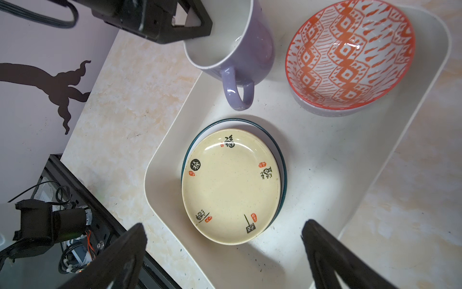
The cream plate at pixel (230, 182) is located 158 mm from the end effector's fingertips.
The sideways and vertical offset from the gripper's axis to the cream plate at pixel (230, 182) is 10 mm right and 83 mm down.
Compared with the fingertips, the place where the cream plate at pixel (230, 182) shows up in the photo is higher.
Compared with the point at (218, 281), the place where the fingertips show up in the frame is higher.
